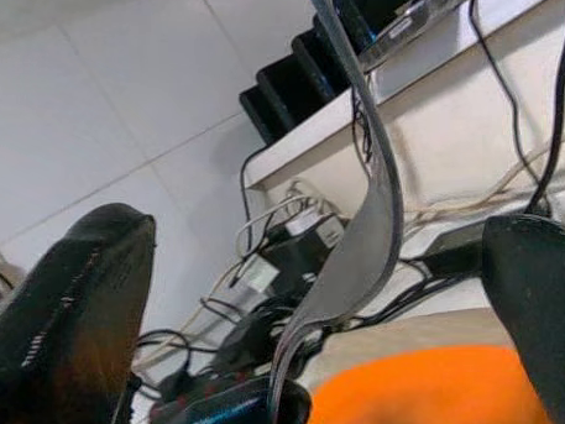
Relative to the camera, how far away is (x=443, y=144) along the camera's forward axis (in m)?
0.55

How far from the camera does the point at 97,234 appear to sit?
3.06 inches

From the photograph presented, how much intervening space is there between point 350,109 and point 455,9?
202mm

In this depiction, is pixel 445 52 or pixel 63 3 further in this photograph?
pixel 63 3

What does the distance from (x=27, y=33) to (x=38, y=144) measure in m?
0.20

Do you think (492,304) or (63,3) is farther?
(63,3)

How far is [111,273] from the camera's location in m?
0.07

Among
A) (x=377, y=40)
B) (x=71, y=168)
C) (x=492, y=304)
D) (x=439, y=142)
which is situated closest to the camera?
(x=492, y=304)

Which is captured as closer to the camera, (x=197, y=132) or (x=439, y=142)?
(x=439, y=142)

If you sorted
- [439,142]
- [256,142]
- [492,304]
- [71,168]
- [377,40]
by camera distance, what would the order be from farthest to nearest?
[256,142] > [71,168] > [439,142] > [377,40] > [492,304]

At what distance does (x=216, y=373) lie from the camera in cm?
64.8

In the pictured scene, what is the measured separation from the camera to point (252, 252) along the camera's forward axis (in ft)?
2.54

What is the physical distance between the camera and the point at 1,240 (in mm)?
760

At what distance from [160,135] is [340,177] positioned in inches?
13.92

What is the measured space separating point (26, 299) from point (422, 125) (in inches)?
21.37

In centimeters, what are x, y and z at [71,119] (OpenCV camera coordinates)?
(-36.1, -15.9, 83.9)

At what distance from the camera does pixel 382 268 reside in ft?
0.31

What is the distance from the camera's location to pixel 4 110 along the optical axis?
80.4 cm

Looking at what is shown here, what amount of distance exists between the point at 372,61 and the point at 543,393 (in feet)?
1.48

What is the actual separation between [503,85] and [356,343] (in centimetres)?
30.0

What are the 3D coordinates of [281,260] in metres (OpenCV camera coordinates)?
(-0.003, 0.071, 0.753)

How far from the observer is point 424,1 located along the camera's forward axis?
422 millimetres

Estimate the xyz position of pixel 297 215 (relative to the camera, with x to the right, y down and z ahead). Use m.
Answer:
(0.021, 0.004, 0.753)
